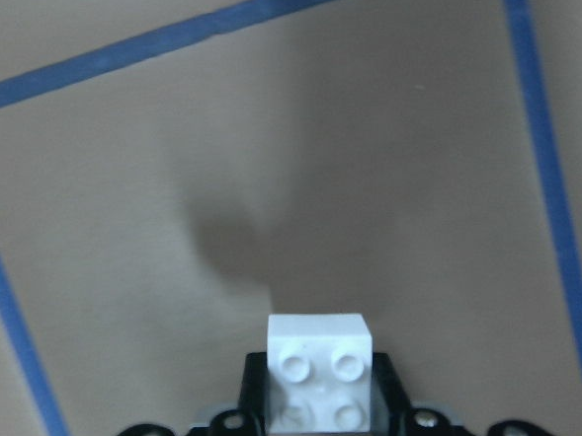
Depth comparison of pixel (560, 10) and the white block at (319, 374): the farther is pixel (560, 10).
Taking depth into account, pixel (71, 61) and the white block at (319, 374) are 15.5 cm apart.
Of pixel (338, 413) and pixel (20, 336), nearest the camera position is pixel (338, 413).
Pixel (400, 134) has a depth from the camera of 19.1 cm.
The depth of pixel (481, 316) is 20.2 cm.
